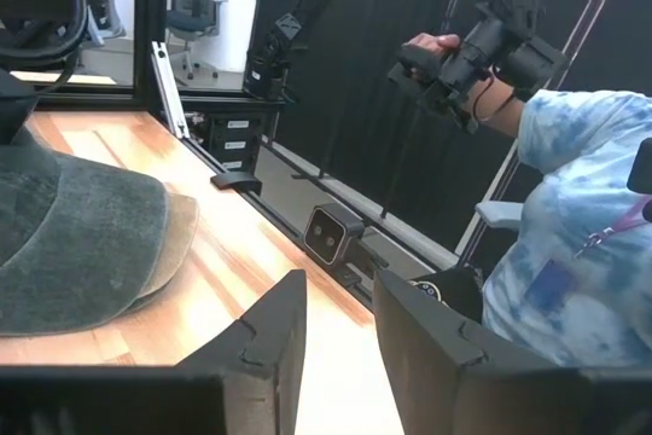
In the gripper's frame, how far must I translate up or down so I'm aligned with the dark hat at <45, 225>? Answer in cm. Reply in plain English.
For the arm to point straight at the dark hat at <45, 225>, its up/down shift in the gripper's own frame is 3.0 centimetres down.
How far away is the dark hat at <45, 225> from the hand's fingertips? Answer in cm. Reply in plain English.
From the fingertips, the distance to the dark hat at <45, 225> comes to 22.1 centimetres.
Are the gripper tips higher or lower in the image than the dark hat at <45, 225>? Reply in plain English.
The gripper tips are lower in the image.
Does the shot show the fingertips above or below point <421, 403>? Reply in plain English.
The fingertips appear above point <421, 403> in the shot.
